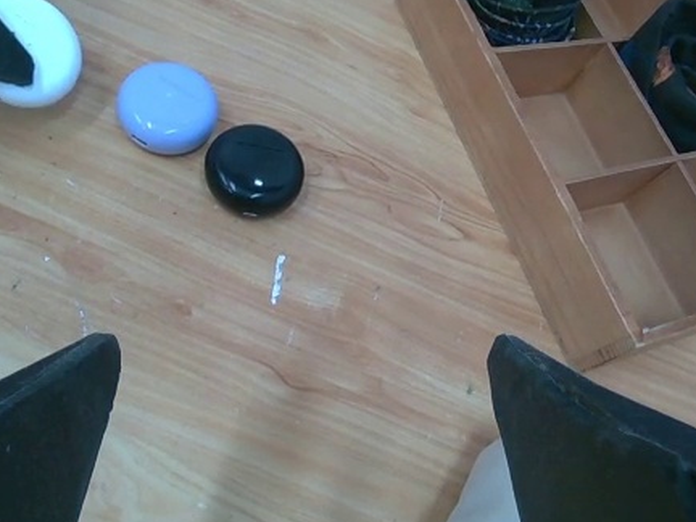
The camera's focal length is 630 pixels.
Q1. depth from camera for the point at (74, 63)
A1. About 284 mm.

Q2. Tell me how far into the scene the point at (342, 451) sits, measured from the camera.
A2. About 275 mm.

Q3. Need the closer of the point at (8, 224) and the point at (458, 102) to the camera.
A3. The point at (8, 224).

